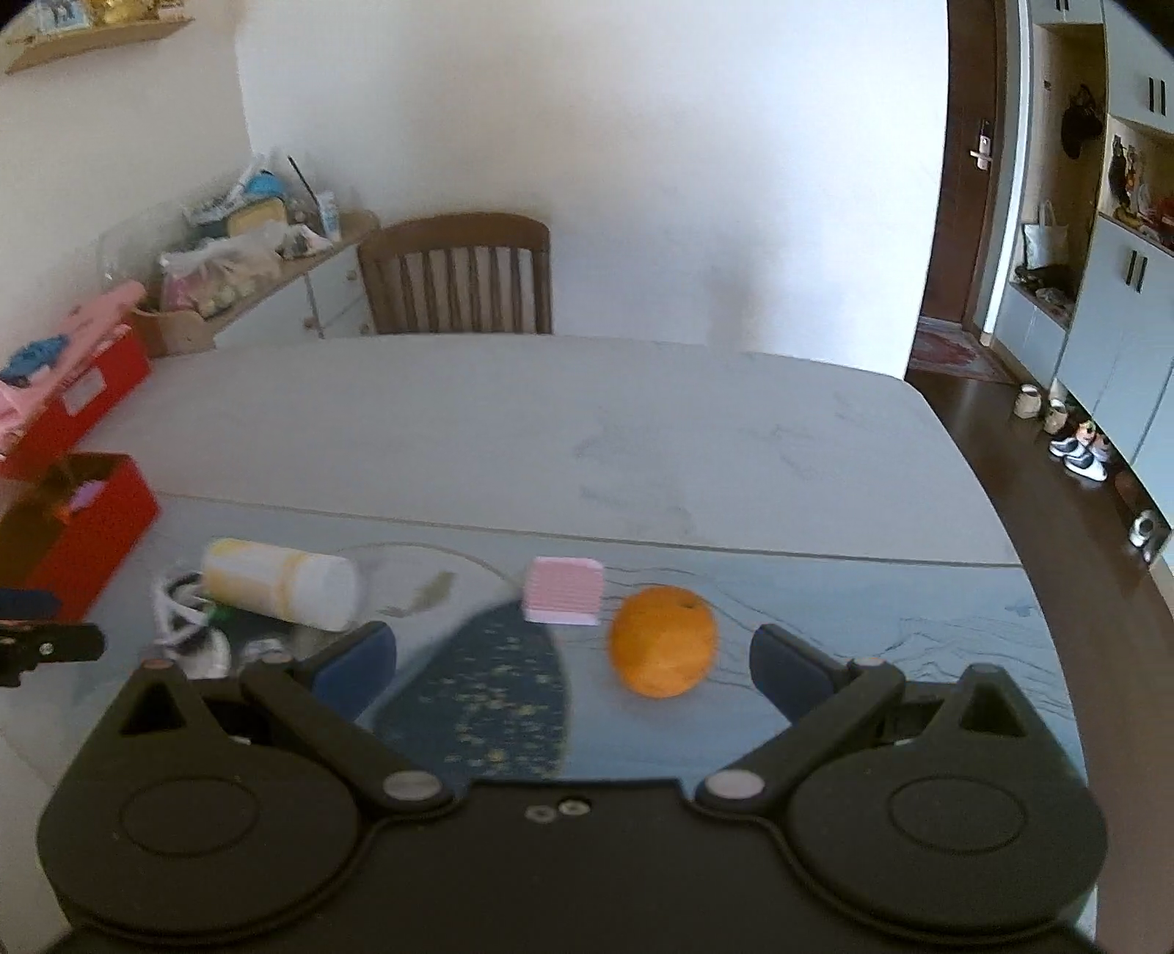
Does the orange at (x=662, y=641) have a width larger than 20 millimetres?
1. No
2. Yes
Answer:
2. Yes
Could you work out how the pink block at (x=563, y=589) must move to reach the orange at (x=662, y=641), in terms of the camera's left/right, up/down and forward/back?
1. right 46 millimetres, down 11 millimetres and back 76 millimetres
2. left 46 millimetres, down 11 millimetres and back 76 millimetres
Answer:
1. right 46 millimetres, down 11 millimetres and back 76 millimetres
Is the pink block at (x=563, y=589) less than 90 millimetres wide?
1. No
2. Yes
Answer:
2. Yes
